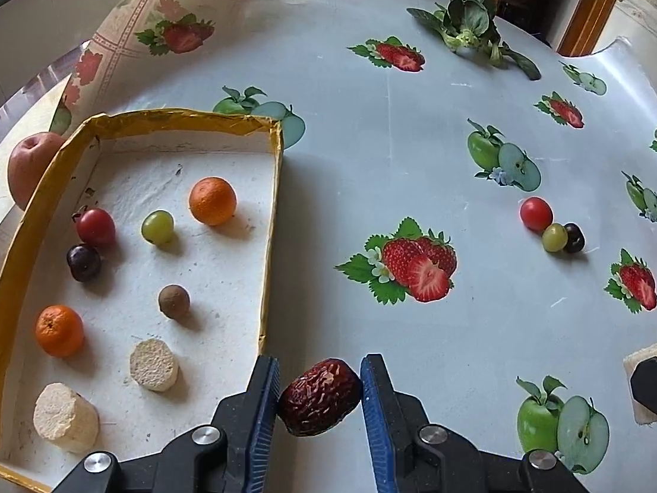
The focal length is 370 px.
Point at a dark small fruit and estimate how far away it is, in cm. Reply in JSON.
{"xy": [324, 395], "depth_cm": 10.9}
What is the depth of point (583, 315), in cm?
25.3
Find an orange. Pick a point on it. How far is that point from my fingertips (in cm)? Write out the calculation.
Where the fingertips would meet: pixel (317, 366), depth ≈ 13.1 cm
Orange: pixel (212, 202), depth ≈ 24.7 cm
Forward = object depth - fingertip depth = 24.7 - 13.1 = 11.6 cm
Right of the fingertips ≈ -7.4 cm
Down from the fingertips ≈ -8.3 cm
Straight-line distance = sqrt(forward^2 + right^2 + down^2) = sqrt(11.6^2 + (-7.4)^2 + (-8.3)^2) = 16.1 cm
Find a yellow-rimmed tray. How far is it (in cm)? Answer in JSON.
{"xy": [133, 164], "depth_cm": 29.3}
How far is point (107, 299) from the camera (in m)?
0.233
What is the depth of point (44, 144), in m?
0.231
